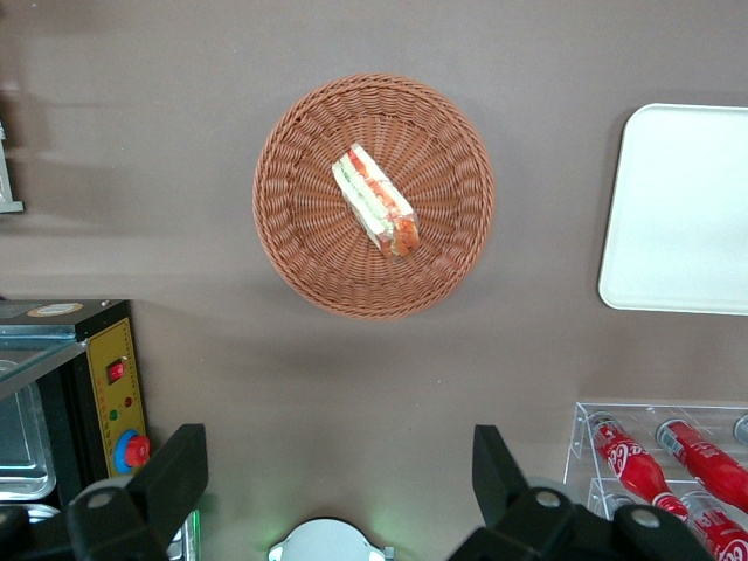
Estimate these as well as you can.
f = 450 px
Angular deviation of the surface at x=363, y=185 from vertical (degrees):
39 deg
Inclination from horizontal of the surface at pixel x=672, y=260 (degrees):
1 deg
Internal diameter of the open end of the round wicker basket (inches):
10.8 inches
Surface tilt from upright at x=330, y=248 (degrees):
89 deg
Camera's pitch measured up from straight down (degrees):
13 deg
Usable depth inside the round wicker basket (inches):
1.7 inches
